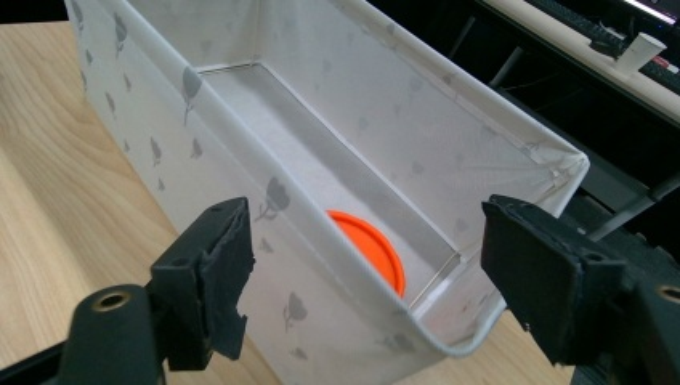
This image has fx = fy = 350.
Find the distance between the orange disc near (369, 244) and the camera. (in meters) Approximately 0.400 m.
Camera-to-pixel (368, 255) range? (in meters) Approximately 0.391 m.
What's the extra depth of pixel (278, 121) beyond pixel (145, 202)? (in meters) Approximately 0.146 m.
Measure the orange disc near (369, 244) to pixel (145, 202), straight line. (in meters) Approximately 0.245 m.
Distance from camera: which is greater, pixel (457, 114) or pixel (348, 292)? Pixel (457, 114).
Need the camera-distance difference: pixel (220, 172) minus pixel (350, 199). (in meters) Approximately -0.229 m.
